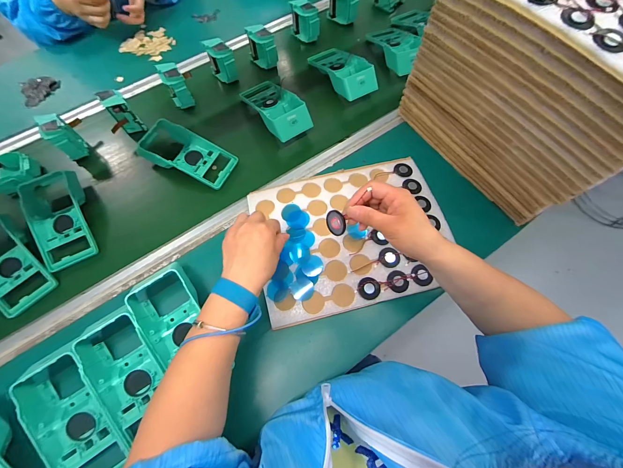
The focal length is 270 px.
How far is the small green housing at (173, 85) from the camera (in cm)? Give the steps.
Edges: (163, 63), (189, 108)
Actual span ≈ 11.4 cm
Apparent span = √((189 − 163)² + (108 − 63)²) = 52 px
Depth = focal length × actual span / apparent span = 270 × 11.4 / 52 = 59.2 cm
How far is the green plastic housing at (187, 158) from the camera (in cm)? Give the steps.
Edges: (145, 134), (229, 176)
Actual span ≈ 18.3 cm
Apparent span = √((229 − 145)² + (176 − 134)²) = 94 px
Depth = focal length × actual span / apparent span = 270 × 18.3 / 94 = 52.6 cm
